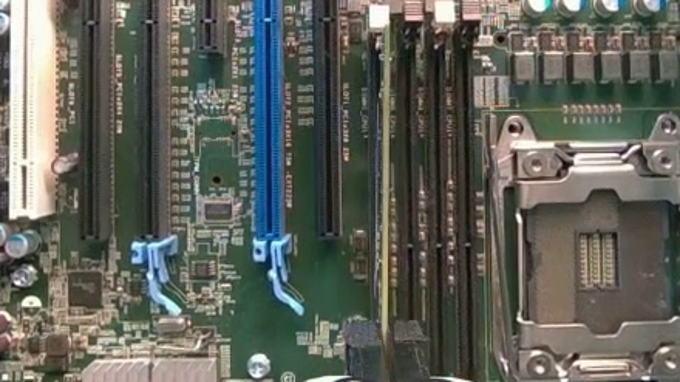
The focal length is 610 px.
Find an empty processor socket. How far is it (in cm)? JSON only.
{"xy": [597, 252], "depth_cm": 21.7}
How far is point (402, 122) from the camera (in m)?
0.218
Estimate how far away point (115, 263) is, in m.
0.216
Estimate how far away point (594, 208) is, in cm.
21.6
